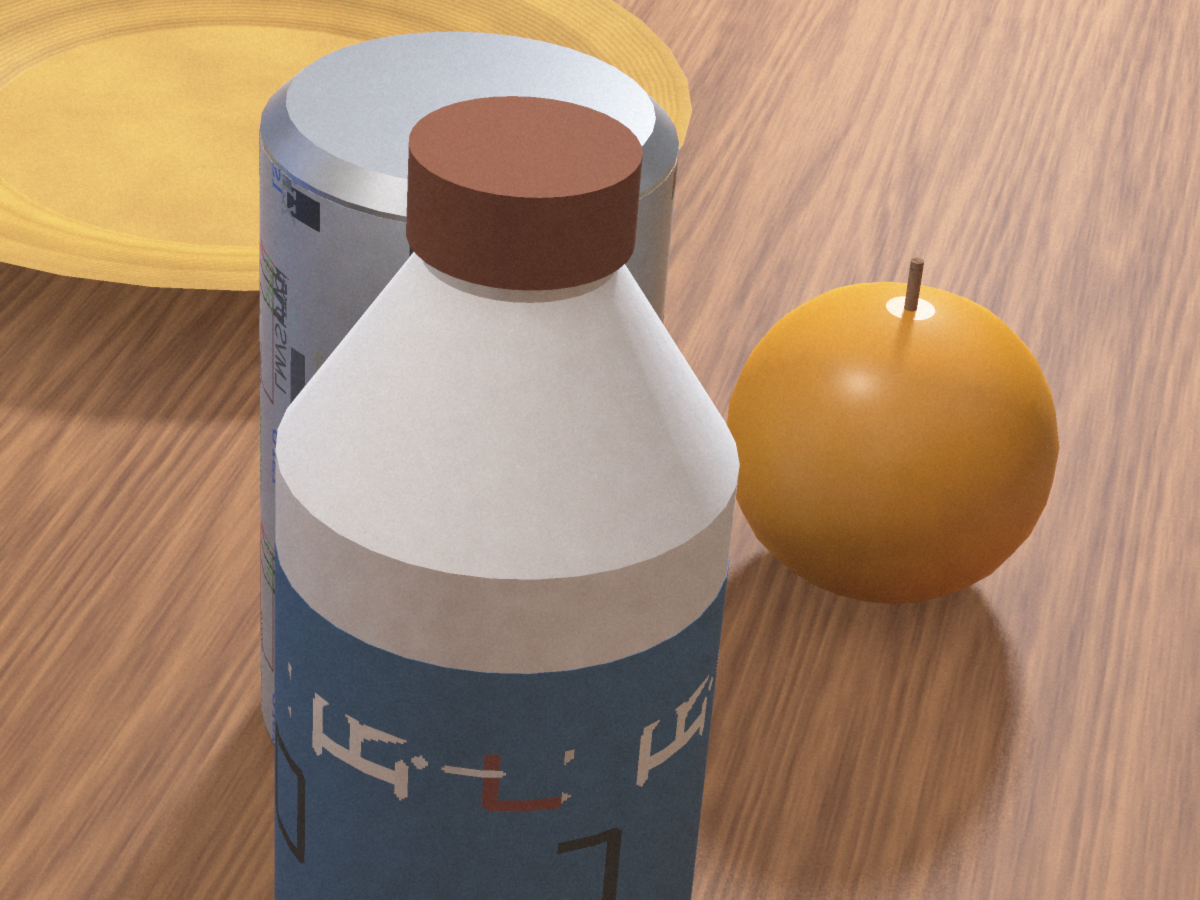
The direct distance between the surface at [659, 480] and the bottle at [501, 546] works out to 23 millimetres.
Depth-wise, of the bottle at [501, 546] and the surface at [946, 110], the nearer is the bottle at [501, 546].
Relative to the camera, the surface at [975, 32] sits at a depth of 765 millimetres.
